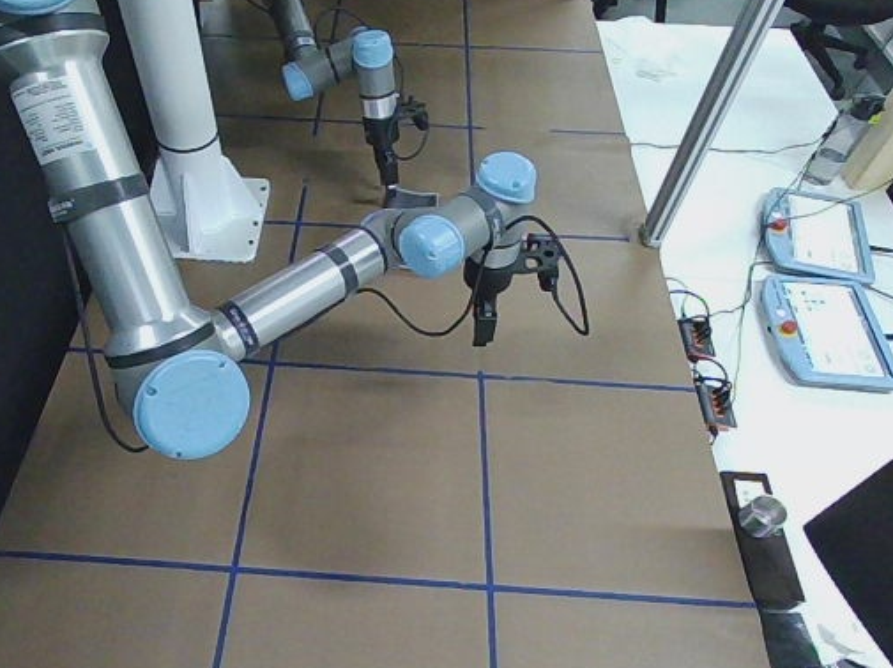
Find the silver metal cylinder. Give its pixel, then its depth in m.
(764, 515), 1.094 m
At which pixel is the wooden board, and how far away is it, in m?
(892, 142), 1.607 m
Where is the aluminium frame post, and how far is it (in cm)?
(722, 99), 114.2 cm
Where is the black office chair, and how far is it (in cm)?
(831, 13), 305.0 cm
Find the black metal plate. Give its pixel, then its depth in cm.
(773, 576), 105.5 cm
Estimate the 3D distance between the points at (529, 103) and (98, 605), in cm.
159.9
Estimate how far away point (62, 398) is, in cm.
120.5
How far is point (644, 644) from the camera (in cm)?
95.8
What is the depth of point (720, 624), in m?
0.97
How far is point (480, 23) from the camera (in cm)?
200.6
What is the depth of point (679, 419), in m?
1.18
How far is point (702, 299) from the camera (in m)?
1.48
